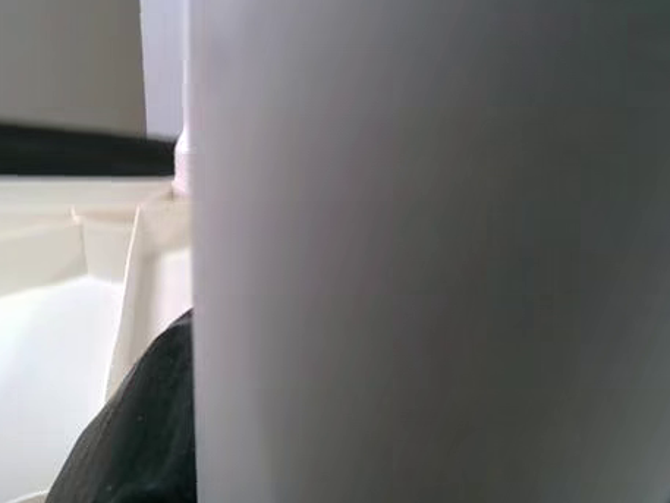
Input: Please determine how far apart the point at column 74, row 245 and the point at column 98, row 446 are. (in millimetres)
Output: 290 mm
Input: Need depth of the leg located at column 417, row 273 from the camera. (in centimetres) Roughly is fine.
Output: 5 cm
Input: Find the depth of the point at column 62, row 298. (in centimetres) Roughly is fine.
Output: 29 cm
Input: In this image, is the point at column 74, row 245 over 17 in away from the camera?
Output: no
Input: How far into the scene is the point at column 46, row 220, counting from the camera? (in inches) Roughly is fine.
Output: 13 in
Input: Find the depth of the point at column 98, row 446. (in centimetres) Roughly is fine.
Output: 6 cm
